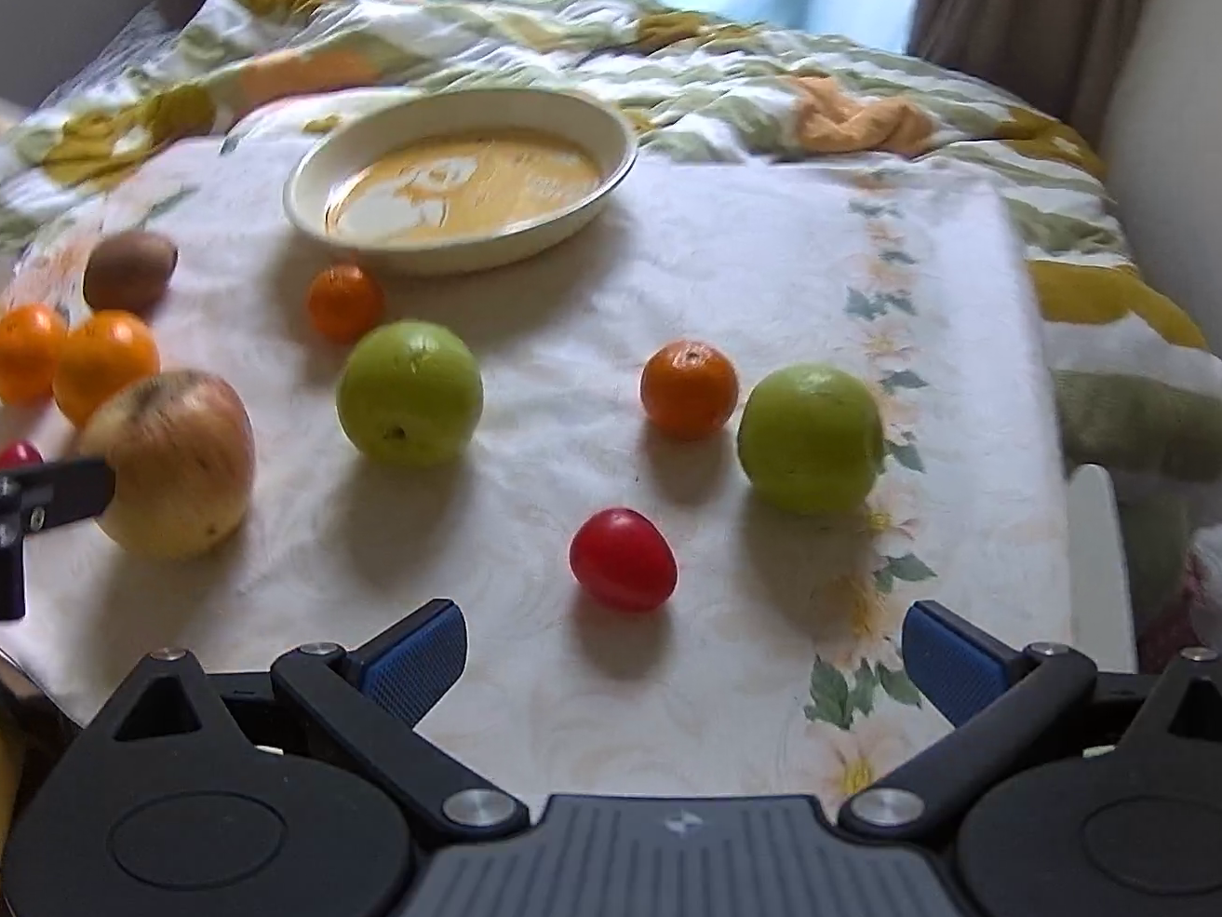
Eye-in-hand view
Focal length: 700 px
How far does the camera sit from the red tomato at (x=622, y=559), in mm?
Depth: 207 mm.
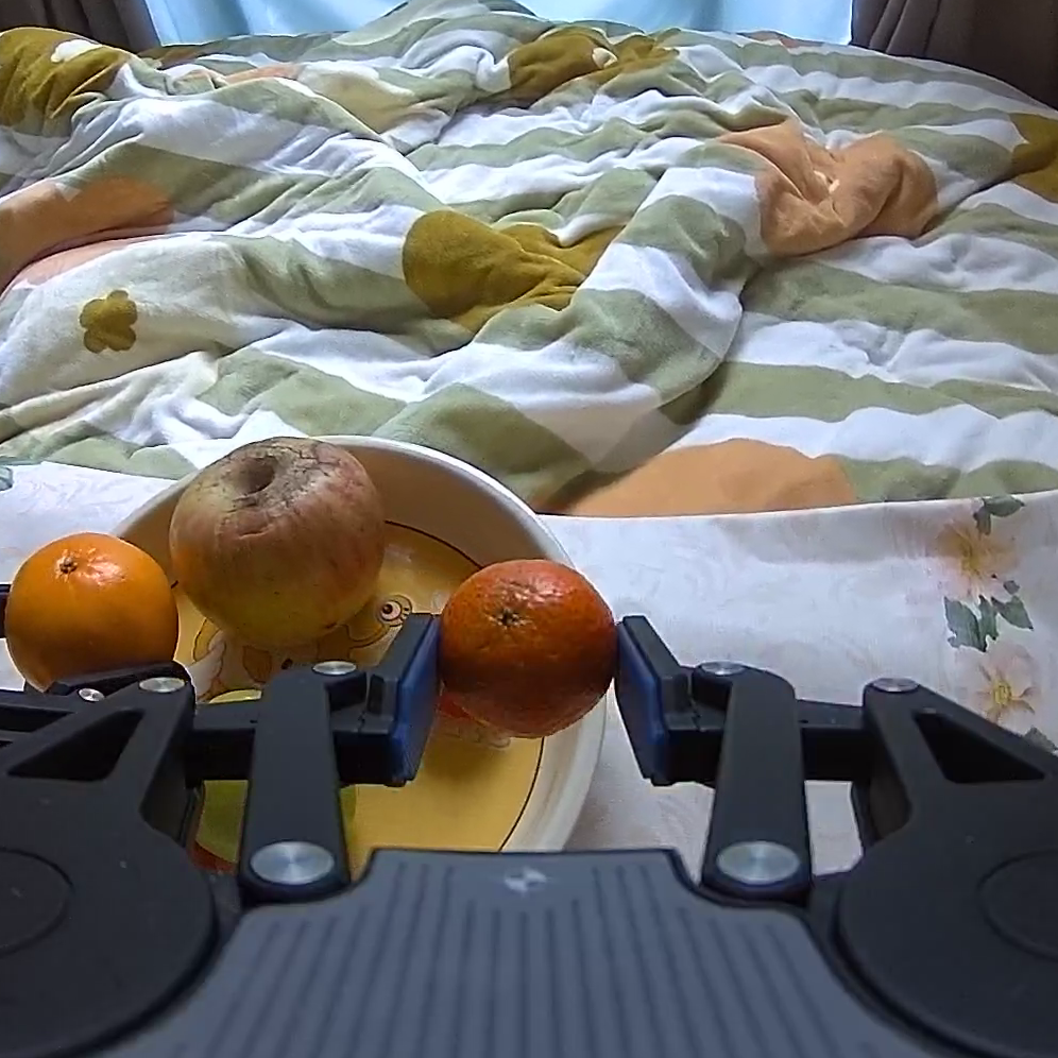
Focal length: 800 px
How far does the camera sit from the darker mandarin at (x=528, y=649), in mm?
Depth: 121 mm.
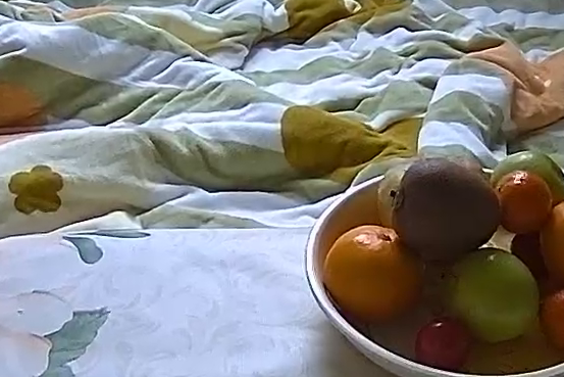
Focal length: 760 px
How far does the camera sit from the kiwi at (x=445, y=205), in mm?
Depth: 406 mm.
